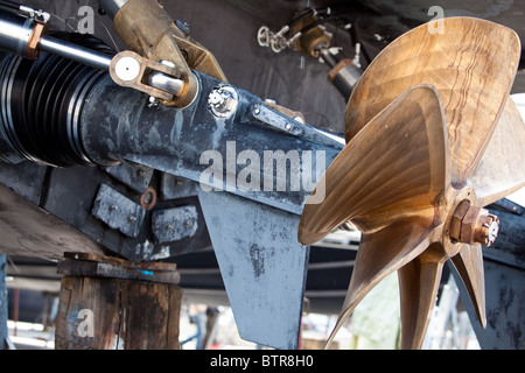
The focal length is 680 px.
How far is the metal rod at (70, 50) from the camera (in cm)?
213.9
